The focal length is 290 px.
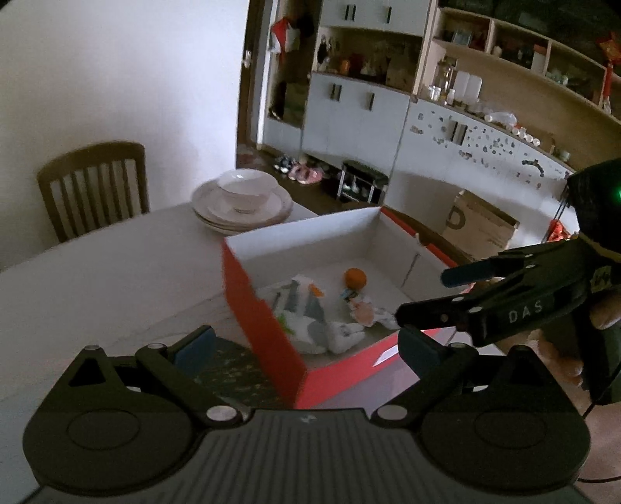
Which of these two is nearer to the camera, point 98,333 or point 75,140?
point 98,333

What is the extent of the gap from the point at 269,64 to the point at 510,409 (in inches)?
126.91

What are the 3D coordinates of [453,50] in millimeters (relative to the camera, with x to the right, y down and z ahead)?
(1043, -1560, 1507)

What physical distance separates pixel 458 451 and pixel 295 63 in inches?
122.14

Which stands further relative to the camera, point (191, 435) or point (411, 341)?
point (411, 341)

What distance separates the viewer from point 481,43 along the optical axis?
125.7 cm

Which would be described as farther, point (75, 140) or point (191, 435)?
point (75, 140)

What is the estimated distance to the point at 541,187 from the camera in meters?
1.33

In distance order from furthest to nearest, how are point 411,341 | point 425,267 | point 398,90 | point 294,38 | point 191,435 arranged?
point 294,38
point 398,90
point 425,267
point 411,341
point 191,435

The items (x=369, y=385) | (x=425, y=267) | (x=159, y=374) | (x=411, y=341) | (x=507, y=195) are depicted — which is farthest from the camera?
(x=507, y=195)

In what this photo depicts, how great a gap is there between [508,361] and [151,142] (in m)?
1.30

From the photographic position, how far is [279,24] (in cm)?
214.9

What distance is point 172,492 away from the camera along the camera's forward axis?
3.5 cm

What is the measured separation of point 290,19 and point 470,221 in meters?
2.54

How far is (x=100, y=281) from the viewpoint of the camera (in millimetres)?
405

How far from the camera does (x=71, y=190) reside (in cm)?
83.9

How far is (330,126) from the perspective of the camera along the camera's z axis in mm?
2320

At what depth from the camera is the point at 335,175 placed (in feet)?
8.35

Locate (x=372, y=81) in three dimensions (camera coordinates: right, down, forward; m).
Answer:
(0.514, -1.498, 2.007)

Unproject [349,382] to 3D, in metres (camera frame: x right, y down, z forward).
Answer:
(0.048, 0.139, 0.329)

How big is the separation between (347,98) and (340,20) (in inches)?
28.45

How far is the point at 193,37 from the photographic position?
83.4 centimetres

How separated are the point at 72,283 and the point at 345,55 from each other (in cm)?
270.3
